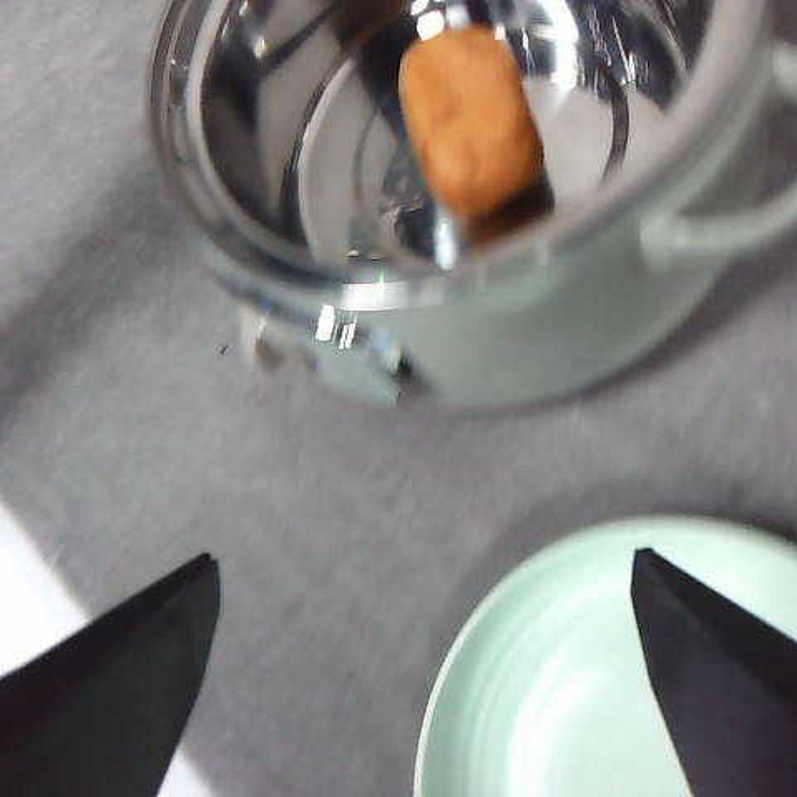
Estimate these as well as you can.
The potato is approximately 4.9 centimeters in width.
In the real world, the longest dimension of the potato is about 7.7 centimeters.
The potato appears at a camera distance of 30.0 centimeters.
